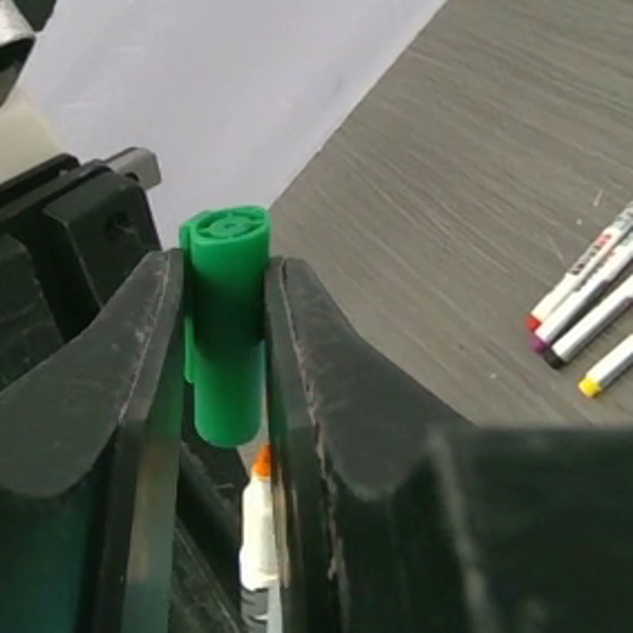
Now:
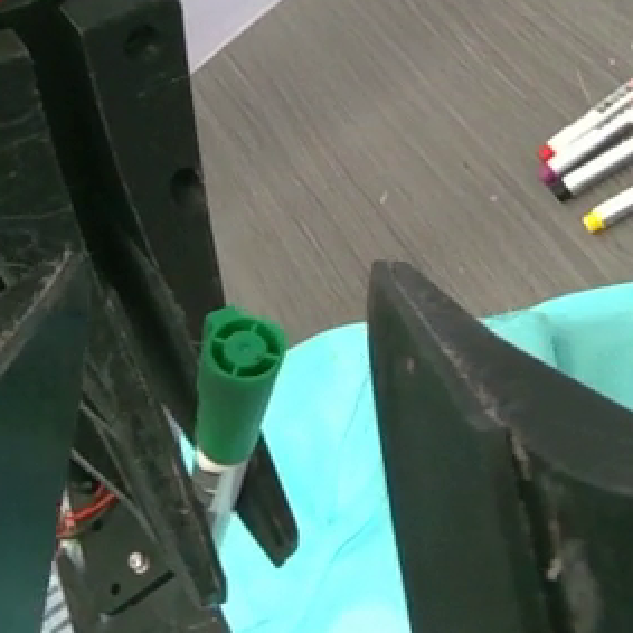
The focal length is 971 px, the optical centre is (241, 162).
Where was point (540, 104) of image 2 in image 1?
[519, 274]
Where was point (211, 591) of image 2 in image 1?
moved
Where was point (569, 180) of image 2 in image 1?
[559, 346]
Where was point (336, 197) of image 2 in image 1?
hidden
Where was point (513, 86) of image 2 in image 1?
[491, 260]
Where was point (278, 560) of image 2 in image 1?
out of view
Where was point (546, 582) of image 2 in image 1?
on the gripper
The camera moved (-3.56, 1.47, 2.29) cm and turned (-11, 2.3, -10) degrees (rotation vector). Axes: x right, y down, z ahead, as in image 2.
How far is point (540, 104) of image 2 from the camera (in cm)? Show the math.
Same point in image 1: (519, 274)
Lens distortion: small
Without the rotation = (519, 274) rotated by (11, -2.3, 10) degrees = (468, 130)
Shift in x = 468 − 540 = -72 px
Pixels from centre = 468 − 241 = 227 px
Depth = (focal length × move right − pixels from centre × move ahead) ÷ shift = (971 × (-3.56) − 227 × 2.29) ÷ (-72) = (-3456.76 − 519.83) ÷ (-72) = -3976.59 ÷ (-72) = 55.2 cm
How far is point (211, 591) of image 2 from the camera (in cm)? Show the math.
Same point in image 1: it moved, so can't triangulate
Estimated depth ≈ 19.9 cm
